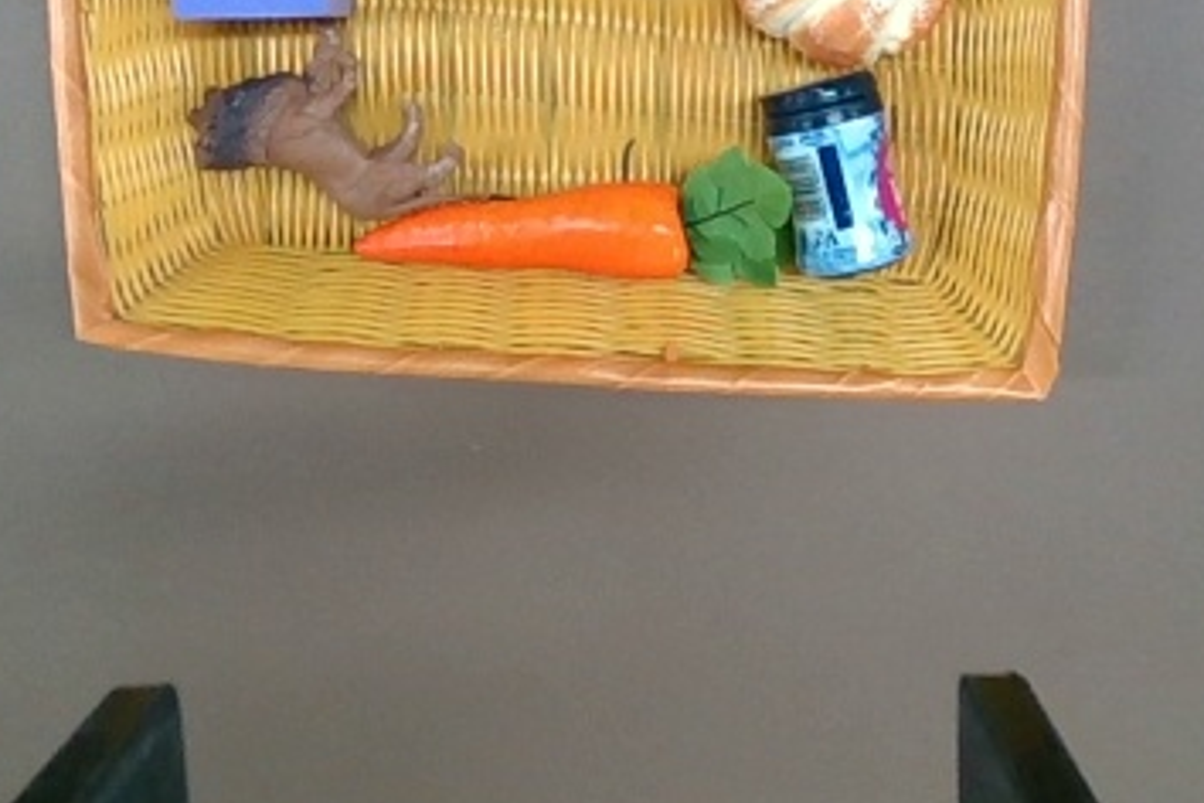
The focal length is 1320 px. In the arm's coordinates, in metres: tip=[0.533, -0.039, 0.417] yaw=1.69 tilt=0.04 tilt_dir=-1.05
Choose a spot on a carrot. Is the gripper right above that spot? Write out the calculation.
Carrot: at (613, 229)
Where the gripper would land: (667, 242)
Gap right in the image ~ -0.023 m
Gap up in the image ~ 0.005 m
Image right, in the arm's axes = (cos(yaw), sin(yaw)) = (cos(1.69), sin(1.69)) = (-0.119, 0.993)
Image up, in the arm's axes = (-sin(yaw), cos(yaw)) = (-0.993, -0.119)
Move = gap right * image right + gap up * image up = -0.023 * (-0.119, 0.993) + 0.005 * (-0.993, -0.119) = (-0.002, -0.023) m
Goal = tip + move = (0.533, -0.039) + (-0.002, -0.023) = (0.531, -0.062) m
Distance to move = sqrt((-0.002)**2 + (-0.023)**2) = 0.023 m
Lined up (within 0.02 m)? 0.023 >= 0.02, so no
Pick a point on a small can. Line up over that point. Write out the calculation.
Small can: at (828, 127)
Where the gripper would land: (667, 242)
Gap right in the image ~ 0.064 m
Gap up in the image ~ 0.047 m
Image right, in the arm's axes = (cos(yaw), sin(yaw)) = (cos(1.69), sin(1.69)) = (-0.119, 0.993)
Image up, in the arm's axes = (-sin(yaw), cos(yaw)) = (-0.993, -0.119)
Move = gap right * image right + gap up * image up = 0.064 * (-0.119, 0.993) + 0.047 * (-0.993, -0.119) = (-0.054, 0.058) m
Goal = tip + move = (0.533, -0.039) + (-0.054, 0.058) = (0.479, 0.019) m
Distance to move = sqrt((-0.054)**2 + 0.058**2) = 0.079 m
Lined up before the move (within 0.02 m)? 0.079 >= 0.02, so no
